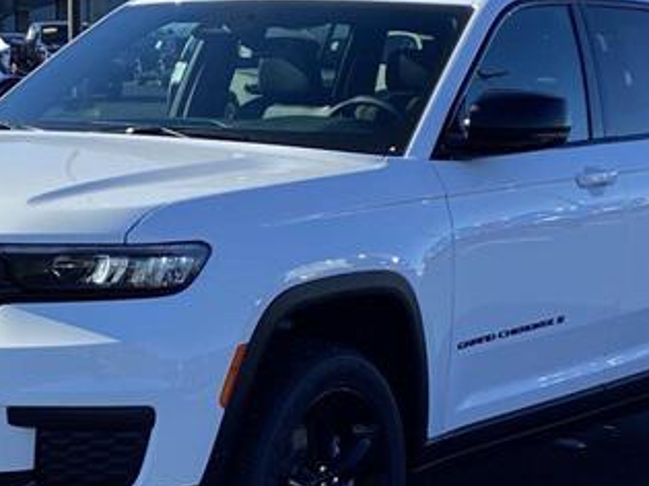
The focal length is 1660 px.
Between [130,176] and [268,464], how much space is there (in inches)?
35.5

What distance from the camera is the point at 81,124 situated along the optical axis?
581 cm

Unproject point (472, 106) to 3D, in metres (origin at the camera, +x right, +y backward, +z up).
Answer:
(0.48, -5.40, 0.44)

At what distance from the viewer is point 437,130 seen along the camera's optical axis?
5304 millimetres

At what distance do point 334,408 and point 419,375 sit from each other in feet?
1.13

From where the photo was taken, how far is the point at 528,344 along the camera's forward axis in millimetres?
5623

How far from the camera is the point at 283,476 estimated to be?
468cm

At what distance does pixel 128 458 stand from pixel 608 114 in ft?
9.03

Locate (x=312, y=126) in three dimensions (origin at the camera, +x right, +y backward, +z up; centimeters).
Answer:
(-4, -547, 38)

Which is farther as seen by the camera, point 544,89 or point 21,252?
point 544,89

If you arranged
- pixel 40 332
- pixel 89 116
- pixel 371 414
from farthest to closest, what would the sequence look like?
pixel 89 116
pixel 371 414
pixel 40 332

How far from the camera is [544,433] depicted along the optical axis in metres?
5.82

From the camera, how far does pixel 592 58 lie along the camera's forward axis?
20.5ft

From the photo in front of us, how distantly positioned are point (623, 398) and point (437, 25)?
1.61 meters

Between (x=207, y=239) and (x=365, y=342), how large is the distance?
3.15ft

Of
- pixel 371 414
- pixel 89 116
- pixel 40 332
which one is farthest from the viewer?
pixel 89 116

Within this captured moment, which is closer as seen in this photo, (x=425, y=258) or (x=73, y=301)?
(x=73, y=301)

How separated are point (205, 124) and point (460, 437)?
135 cm

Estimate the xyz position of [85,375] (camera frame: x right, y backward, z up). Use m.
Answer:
(-0.60, -4.10, -0.33)

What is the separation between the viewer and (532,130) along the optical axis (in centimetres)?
525

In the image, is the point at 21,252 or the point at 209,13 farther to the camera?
the point at 209,13

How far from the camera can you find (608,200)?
19.6ft

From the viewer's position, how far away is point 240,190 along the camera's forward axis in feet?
14.9
